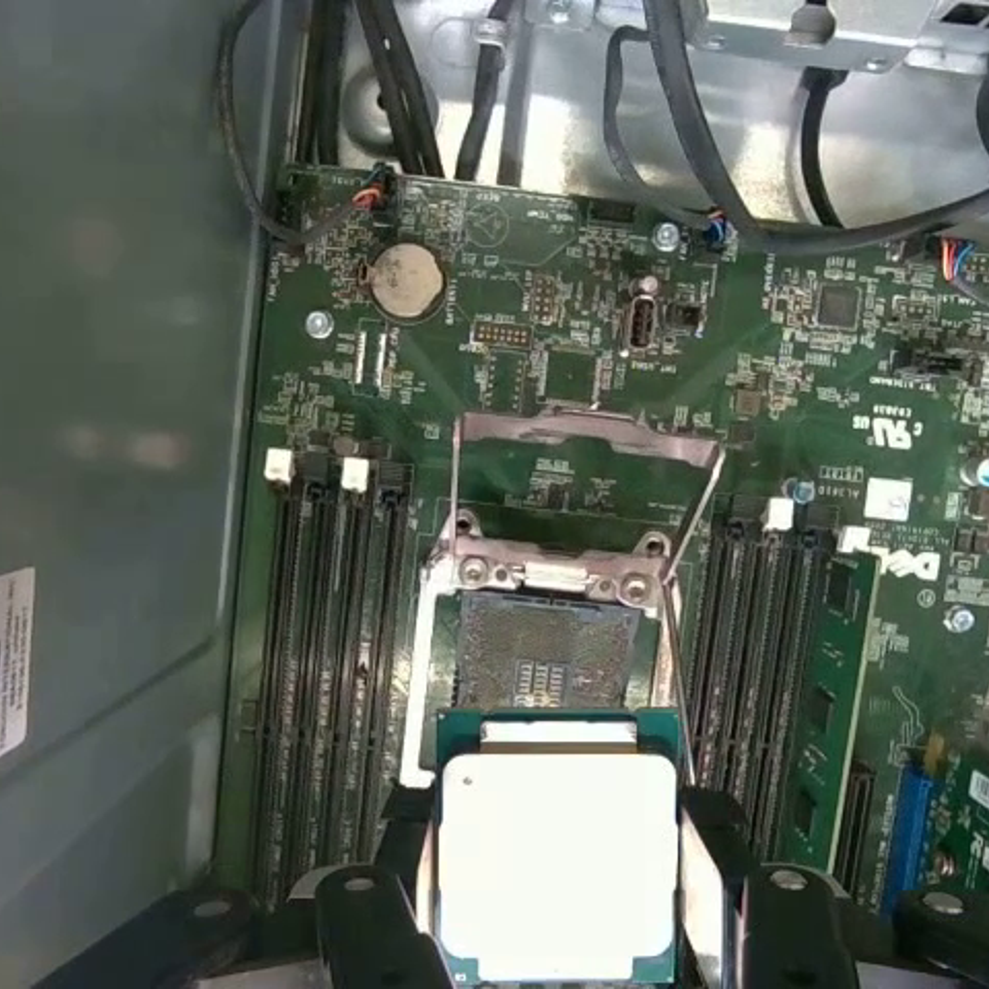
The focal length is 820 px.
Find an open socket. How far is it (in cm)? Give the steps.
Position in the image: (534, 645)
Edges: (457, 648), (633, 664)
Apparent size = sqrt((633 - 457)**2 + (664 - 648)**2) = 177 px
Physical size ~ 5.1 cm
Depth = focal length * physical size / apparent size = 820 * 5.1 / 177 = 23.6 cm
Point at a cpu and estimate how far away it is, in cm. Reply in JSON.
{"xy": [559, 849], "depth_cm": 14.8}
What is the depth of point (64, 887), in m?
0.160
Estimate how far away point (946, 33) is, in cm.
23.8
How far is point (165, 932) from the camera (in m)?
0.102
